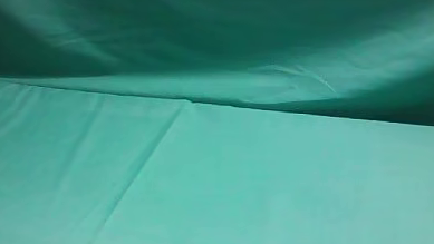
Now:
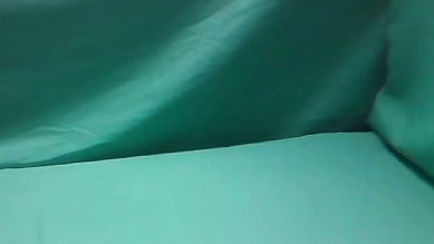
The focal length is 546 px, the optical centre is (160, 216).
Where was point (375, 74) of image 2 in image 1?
out of view
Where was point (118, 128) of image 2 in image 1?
[361, 85]
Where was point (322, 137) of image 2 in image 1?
out of view
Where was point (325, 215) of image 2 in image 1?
out of view
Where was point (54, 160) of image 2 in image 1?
[277, 105]
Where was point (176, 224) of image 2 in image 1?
[419, 238]
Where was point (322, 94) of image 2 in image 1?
out of view
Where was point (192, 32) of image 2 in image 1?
out of view
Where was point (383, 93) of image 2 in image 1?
out of view
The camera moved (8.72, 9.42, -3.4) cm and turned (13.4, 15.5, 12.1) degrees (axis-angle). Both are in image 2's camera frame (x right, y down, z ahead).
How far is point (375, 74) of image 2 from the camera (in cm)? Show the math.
Match in image 1: out of view, so can't triangulate
Depth by eye ≈ 65.4 cm
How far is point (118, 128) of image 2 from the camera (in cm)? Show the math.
Match in image 1: (361, 85)
Lens distortion: small
Corrected for the turn = (361, 85) rotated by (-13.4, -15.5, -12.1) degrees = (186, 198)
Shift in y = 198 - 128 = 70 px
Pixels from centre = 198 - 216 = -18 px
Depth = (focal length * move down - pixels from centre * move ahead) / shift = (546 * 9.42 - (-18) * (-3.4)) / 70 = (5143.32 - 61.2) / 70 = 5082.12 / 70 = 72.6 cm
